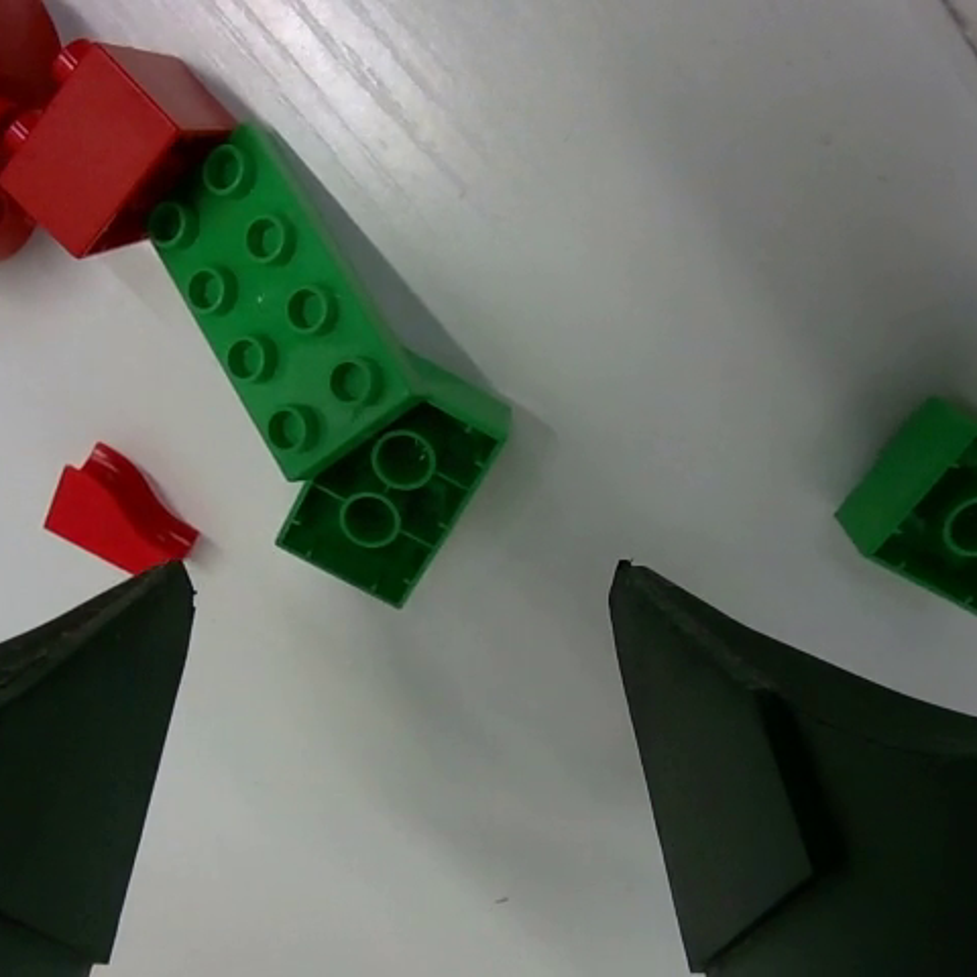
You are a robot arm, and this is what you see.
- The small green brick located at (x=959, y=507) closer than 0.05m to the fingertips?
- no
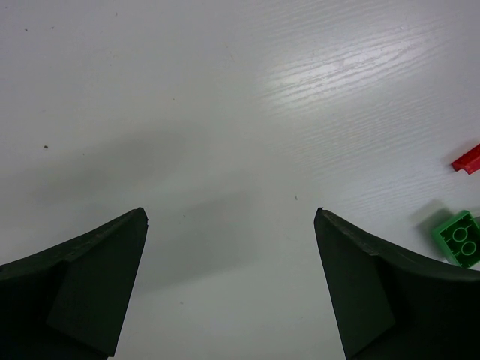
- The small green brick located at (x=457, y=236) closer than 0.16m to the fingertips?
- no
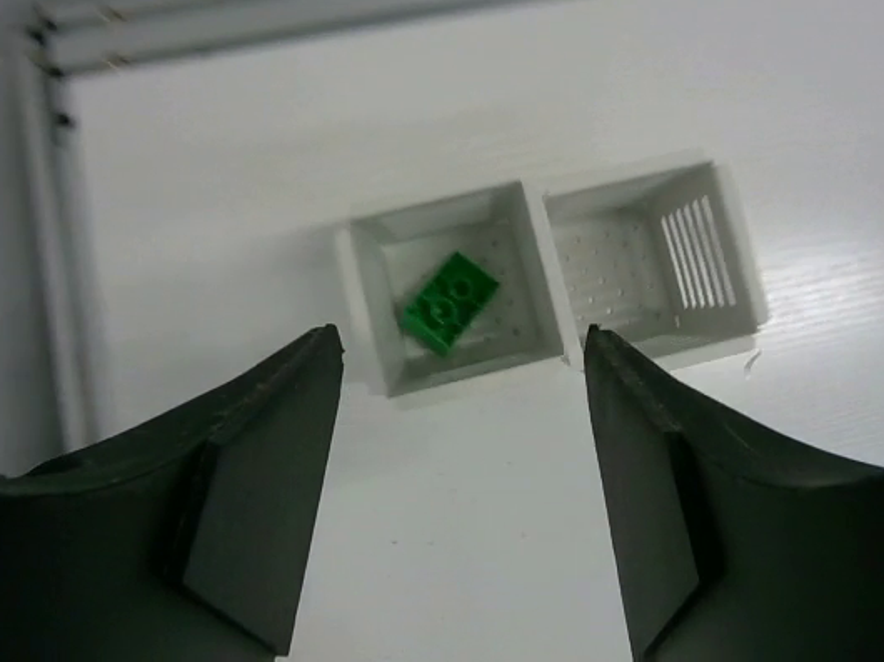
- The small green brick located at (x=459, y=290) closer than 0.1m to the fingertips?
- no
